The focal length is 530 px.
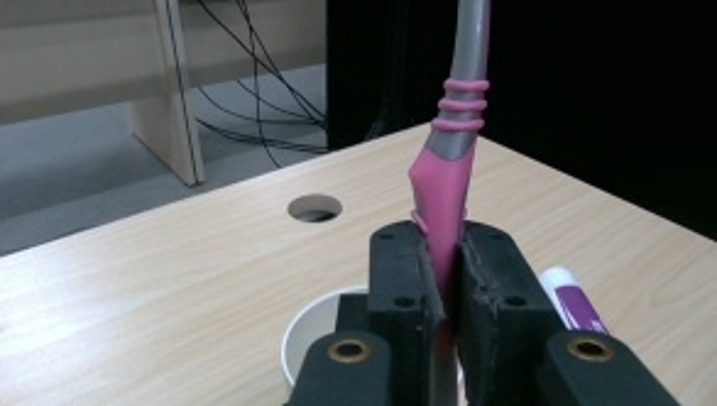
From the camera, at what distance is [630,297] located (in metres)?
0.393

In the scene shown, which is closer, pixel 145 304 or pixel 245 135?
pixel 145 304

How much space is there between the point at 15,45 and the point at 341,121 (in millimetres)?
815

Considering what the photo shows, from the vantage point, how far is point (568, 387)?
60 mm

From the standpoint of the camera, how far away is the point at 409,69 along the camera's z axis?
127.9cm

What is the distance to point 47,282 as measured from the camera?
399 millimetres

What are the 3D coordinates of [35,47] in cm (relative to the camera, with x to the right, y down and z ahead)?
(-78.8, -37.9, 136.8)

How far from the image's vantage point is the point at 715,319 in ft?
1.225

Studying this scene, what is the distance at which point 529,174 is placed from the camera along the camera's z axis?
565 mm

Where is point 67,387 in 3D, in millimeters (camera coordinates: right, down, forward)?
(-170, 109, 317)

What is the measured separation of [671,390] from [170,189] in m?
1.664

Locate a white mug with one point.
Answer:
(316, 331)

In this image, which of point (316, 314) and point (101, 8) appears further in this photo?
point (101, 8)

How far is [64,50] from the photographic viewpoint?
1408mm

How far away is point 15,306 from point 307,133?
5.793 feet

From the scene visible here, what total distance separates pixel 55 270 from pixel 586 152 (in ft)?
2.592

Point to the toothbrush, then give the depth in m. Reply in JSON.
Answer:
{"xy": [453, 155], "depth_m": 0.092}

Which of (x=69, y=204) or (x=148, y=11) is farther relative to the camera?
(x=69, y=204)

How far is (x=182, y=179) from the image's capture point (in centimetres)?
180.4
